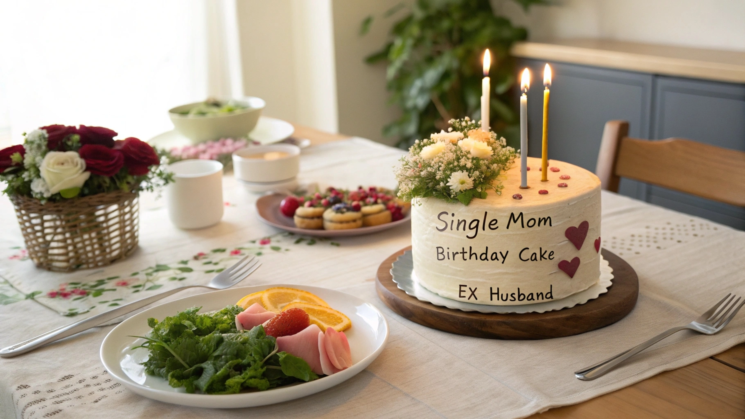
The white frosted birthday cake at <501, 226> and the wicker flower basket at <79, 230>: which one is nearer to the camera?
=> The white frosted birthday cake
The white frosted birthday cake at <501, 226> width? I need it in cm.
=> 20.2 cm
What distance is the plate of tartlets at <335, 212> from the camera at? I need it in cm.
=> 123.7 cm
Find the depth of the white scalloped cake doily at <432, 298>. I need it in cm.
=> 99.2 cm
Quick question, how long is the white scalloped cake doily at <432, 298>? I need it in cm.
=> 22.1 cm
